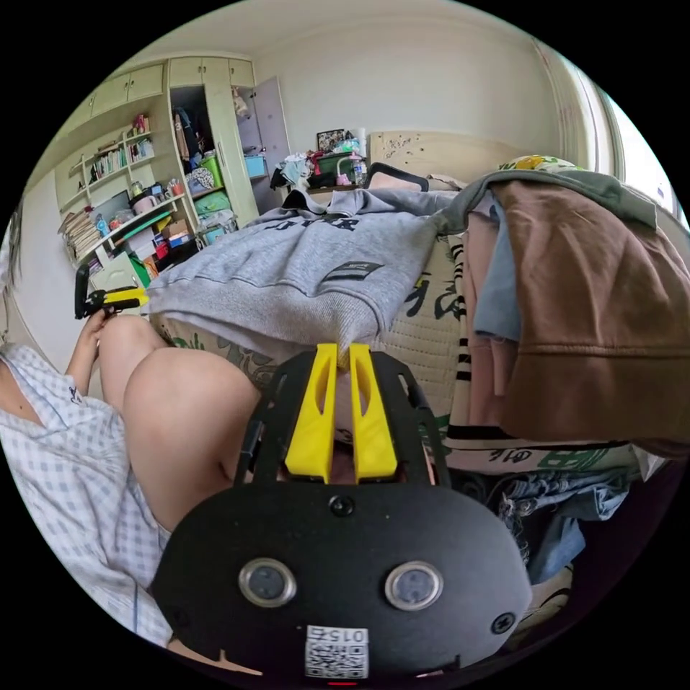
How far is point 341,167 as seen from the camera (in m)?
1.810

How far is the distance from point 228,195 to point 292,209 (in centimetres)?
235.5

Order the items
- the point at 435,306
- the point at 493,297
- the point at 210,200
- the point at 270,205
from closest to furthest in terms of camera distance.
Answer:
the point at 493,297 < the point at 435,306 < the point at 210,200 < the point at 270,205

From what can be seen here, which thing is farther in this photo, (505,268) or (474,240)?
(474,240)

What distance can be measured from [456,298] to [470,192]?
0.839 ft

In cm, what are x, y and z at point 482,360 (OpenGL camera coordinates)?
(14.2, -1.5, -18.0)

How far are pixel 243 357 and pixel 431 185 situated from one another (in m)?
2.195

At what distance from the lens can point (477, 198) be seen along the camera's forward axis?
27.5 centimetres

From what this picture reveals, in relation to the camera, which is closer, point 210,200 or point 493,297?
point 493,297

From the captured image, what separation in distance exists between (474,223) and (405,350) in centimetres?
30.8

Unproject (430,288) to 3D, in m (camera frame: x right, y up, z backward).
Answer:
(0.120, 0.079, -0.263)

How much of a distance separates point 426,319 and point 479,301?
0.224 feet

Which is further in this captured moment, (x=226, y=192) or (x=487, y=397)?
(x=226, y=192)

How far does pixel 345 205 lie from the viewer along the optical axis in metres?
0.534

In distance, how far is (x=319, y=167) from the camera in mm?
1884

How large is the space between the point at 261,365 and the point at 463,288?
0.317 metres

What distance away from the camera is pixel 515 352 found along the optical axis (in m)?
0.147

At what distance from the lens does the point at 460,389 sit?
0.194m

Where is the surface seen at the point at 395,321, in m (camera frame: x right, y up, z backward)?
(0.061, 0.028, -0.237)

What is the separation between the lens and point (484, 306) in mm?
168

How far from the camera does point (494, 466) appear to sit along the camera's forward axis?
21.8cm

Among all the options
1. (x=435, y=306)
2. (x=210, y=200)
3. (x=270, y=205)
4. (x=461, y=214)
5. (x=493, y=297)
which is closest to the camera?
(x=493, y=297)

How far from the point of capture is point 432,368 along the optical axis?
210 mm
